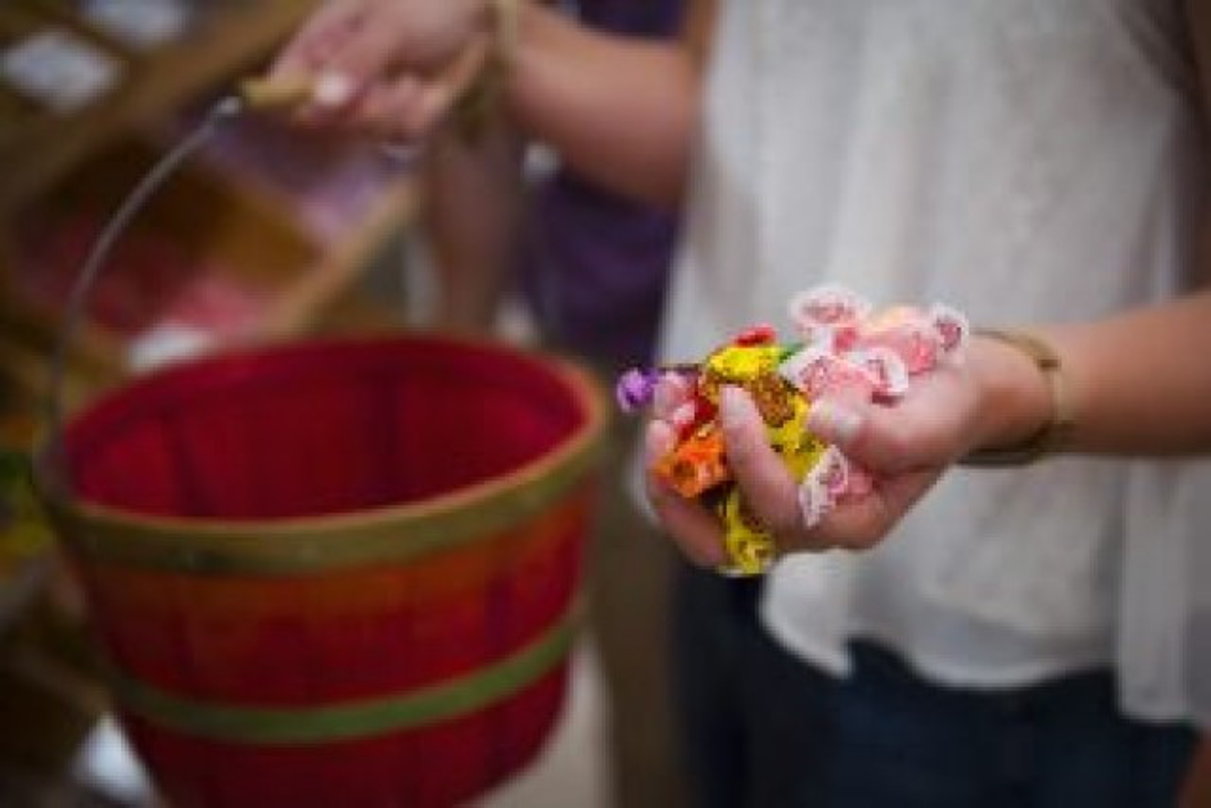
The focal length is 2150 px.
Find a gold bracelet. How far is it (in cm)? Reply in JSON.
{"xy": [1058, 398], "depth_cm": 96.8}
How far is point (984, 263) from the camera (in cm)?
110.9
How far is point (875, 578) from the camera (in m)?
1.21
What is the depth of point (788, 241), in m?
1.20
